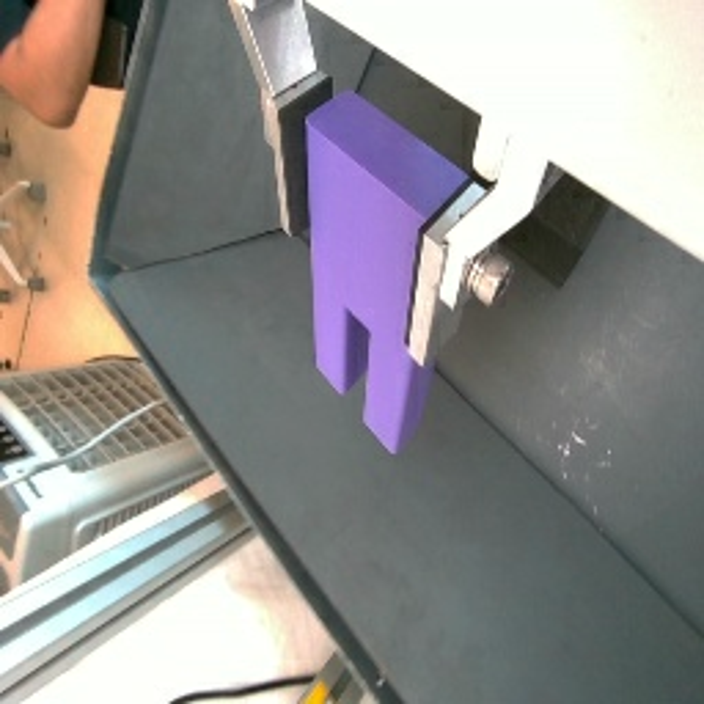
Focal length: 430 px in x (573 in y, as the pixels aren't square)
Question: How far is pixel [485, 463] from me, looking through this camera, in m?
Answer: 0.412 metres

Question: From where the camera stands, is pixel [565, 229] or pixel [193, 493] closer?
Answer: pixel [565, 229]

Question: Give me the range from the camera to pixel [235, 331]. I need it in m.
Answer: 0.478 metres

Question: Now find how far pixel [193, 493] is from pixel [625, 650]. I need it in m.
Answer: 0.431 metres

